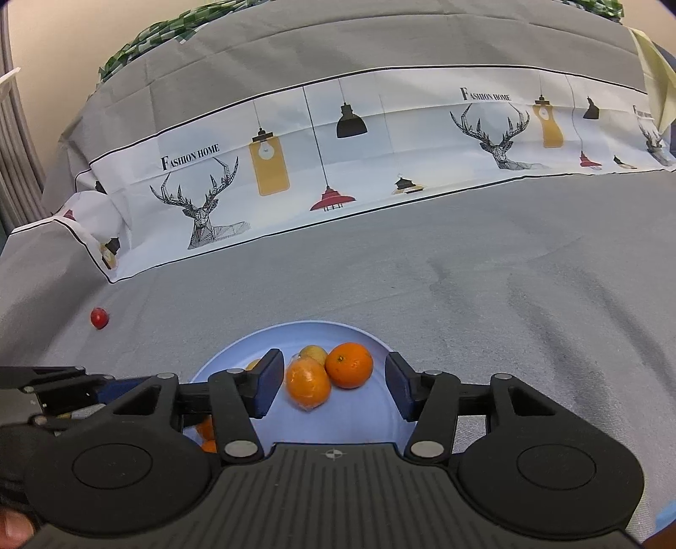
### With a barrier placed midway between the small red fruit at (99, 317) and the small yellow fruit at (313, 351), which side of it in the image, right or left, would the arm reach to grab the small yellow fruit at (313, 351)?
right

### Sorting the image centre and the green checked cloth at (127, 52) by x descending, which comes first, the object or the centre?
the centre

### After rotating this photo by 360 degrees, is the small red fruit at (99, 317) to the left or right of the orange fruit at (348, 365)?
left

